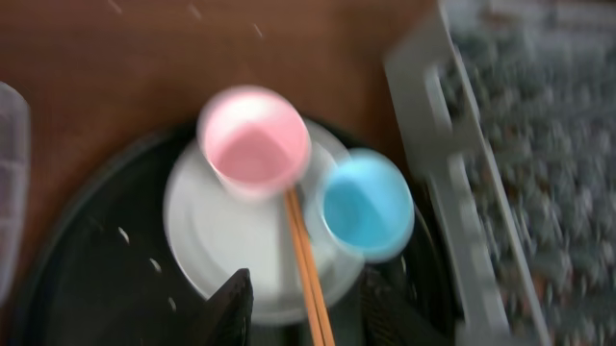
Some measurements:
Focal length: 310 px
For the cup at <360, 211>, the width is 7.9 cm.
